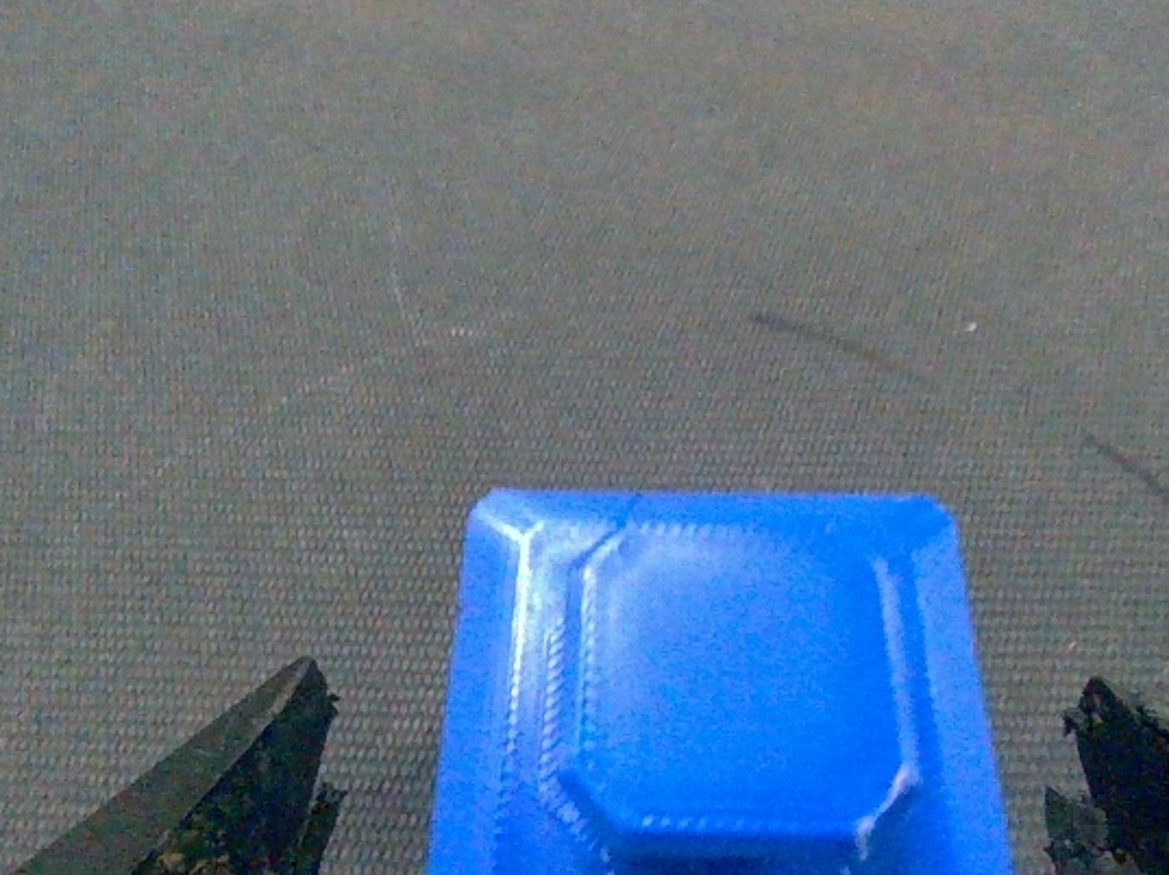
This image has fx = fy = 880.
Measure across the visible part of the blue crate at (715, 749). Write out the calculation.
Real span ~ 4.4 cm
Edges: (443, 749), (989, 749)
Span in the image = 989 - 443 = 546 px
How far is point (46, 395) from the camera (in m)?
0.17
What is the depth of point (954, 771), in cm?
6.7
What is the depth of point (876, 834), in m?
0.06
